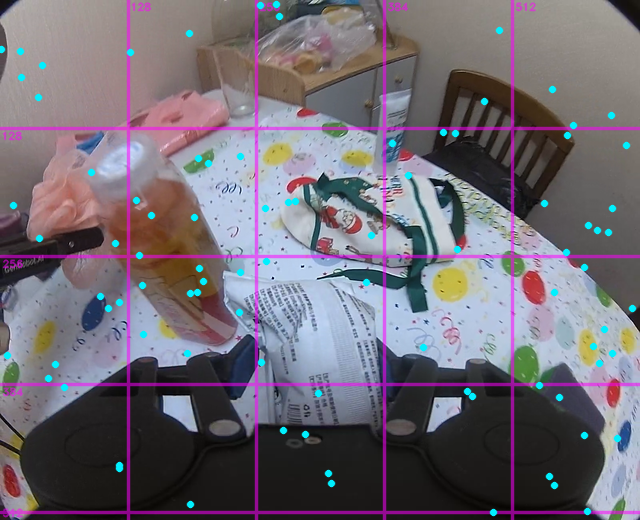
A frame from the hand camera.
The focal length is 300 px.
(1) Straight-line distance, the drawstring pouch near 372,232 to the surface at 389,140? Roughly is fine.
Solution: About 0.13 m
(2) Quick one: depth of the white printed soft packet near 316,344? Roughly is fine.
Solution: About 0.12 m
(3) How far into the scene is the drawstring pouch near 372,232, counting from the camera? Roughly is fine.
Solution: About 0.28 m
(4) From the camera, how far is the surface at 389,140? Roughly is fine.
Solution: About 0.32 m
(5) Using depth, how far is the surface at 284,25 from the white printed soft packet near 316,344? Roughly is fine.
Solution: About 0.68 m
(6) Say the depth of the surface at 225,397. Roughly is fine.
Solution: About 0.07 m
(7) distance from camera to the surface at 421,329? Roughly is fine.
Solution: About 0.26 m
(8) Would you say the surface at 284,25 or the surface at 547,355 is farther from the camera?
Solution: The surface at 284,25
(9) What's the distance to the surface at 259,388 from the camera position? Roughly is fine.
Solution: About 0.23 m
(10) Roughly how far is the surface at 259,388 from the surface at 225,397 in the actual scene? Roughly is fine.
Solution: About 0.17 m
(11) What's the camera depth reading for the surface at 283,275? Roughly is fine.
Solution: About 0.29 m
